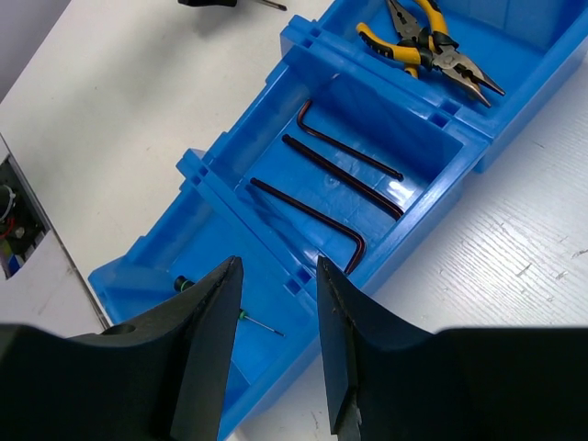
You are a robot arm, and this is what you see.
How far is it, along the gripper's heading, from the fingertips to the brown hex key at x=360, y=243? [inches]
5.0
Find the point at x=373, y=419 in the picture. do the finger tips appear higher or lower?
higher
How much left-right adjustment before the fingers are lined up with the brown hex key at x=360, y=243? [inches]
right 2.7
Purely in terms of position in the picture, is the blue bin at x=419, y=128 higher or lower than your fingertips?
higher
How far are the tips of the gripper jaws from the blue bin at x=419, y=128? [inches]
6.9
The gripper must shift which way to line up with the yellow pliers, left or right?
right
